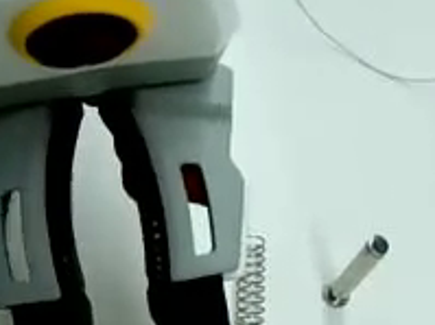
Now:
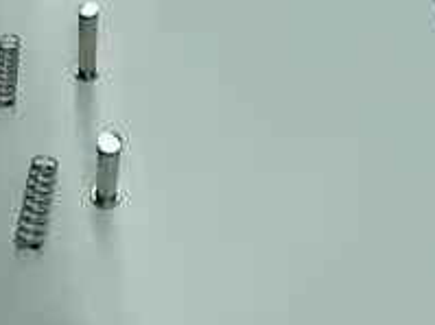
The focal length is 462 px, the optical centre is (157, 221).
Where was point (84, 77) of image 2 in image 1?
[341, 304]
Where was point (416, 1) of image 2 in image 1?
out of view
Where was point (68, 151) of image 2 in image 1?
out of view
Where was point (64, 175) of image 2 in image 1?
out of view
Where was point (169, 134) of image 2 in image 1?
out of view
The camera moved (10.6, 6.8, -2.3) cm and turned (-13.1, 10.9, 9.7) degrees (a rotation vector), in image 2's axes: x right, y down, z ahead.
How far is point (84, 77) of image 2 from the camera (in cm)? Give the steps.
Same point in image 1: (341, 304)
Lens distortion: too large to triangulate
Depth by eye ≈ 28.7 cm
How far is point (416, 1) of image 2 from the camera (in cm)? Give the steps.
Same point in image 1: out of view, so can't triangulate
Depth by eye ≈ 39.0 cm
